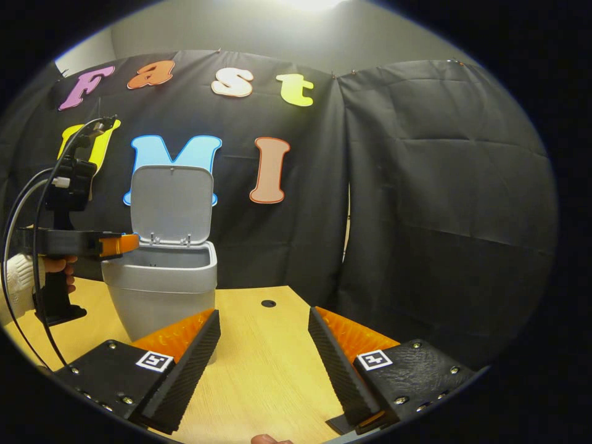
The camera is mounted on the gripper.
the wooden table near (x=268, y=376) distance to camera: 285 mm
the bin near (x=157, y=290) distance to camera: 210 mm
the surface at (x=263, y=274) distance to camera: 795 mm
